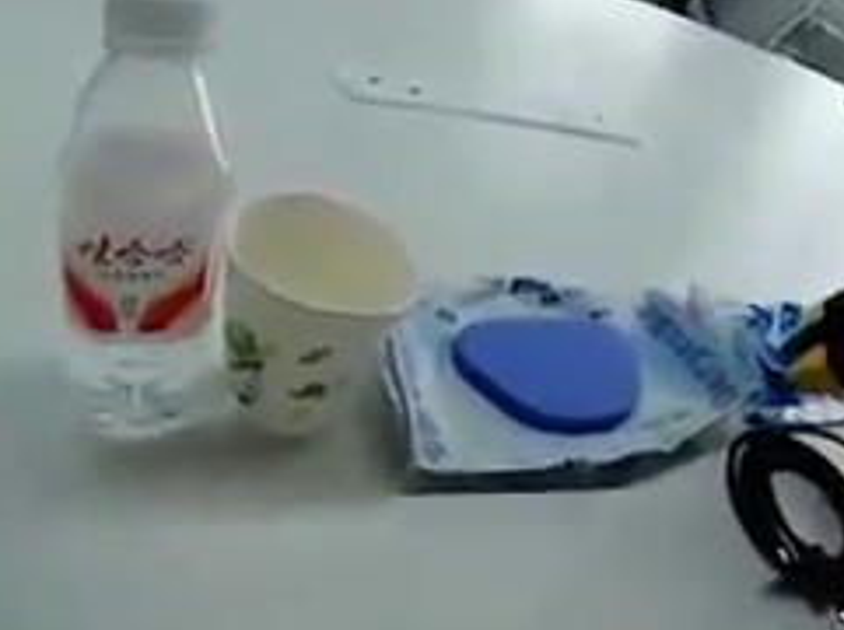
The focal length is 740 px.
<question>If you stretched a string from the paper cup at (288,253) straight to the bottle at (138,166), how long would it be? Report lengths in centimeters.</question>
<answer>9.9</answer>
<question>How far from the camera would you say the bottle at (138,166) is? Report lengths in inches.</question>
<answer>7.8</answer>
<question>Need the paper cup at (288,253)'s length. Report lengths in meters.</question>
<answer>0.093</answer>
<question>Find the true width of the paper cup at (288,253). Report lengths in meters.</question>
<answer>0.062</answer>
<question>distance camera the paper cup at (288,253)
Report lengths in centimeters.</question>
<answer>29.1</answer>
